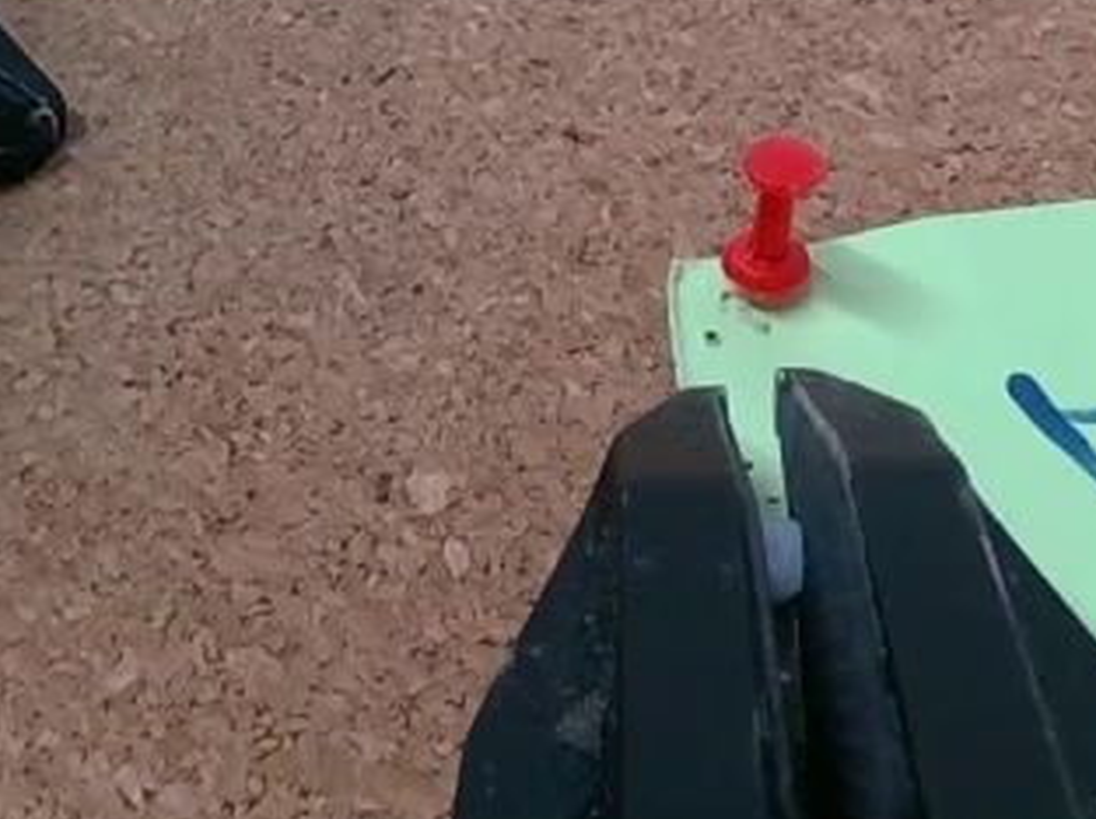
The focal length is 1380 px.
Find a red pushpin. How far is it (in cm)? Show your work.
Pixel: (768, 218)
Edge pixels: (759, 302), (788, 133)
Size in the image = sqrt((788 - 759)**2 + (302 - 133)**2) = 171 px
Real size ~ 1.5 cm
Distance from the camera = focal length * real size / size in the image = 1380 * 1.5 / 171 = 12.1 cm
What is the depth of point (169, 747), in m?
0.10
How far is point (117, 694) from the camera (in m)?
0.10
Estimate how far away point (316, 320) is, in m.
0.13
